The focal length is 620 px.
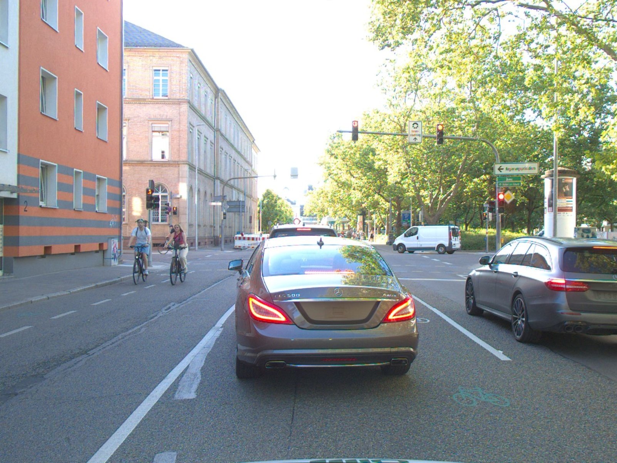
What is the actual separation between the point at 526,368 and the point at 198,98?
145 ft

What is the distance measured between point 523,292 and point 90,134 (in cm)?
1896

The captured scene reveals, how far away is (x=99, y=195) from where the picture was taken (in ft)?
84.2

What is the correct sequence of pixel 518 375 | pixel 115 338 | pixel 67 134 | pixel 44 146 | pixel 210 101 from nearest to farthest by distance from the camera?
pixel 518 375, pixel 115 338, pixel 44 146, pixel 67 134, pixel 210 101

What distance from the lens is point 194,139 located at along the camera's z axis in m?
47.1

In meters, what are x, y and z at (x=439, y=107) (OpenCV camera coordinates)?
(10.67, -9.70, 50.55)

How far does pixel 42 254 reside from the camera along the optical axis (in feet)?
64.1

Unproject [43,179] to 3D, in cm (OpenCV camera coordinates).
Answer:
(-867, -163, 2066)

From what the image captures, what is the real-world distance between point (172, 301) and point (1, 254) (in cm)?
702

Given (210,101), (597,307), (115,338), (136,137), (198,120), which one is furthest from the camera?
(210,101)

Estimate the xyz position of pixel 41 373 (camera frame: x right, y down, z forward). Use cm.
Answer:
(-299, 152, 708)

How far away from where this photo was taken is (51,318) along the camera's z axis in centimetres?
1132

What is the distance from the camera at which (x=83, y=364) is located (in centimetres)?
750

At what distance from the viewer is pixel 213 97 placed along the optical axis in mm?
55567

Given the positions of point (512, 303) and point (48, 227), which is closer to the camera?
point (512, 303)

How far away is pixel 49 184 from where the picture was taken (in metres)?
20.7

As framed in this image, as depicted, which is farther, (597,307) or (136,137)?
(136,137)

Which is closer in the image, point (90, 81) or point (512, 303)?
point (512, 303)

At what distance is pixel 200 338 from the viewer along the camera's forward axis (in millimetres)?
9130

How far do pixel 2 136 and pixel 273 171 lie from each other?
31.0 m

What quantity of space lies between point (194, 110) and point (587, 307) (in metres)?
41.7

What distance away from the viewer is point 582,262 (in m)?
7.91

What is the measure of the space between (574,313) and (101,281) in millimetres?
14412
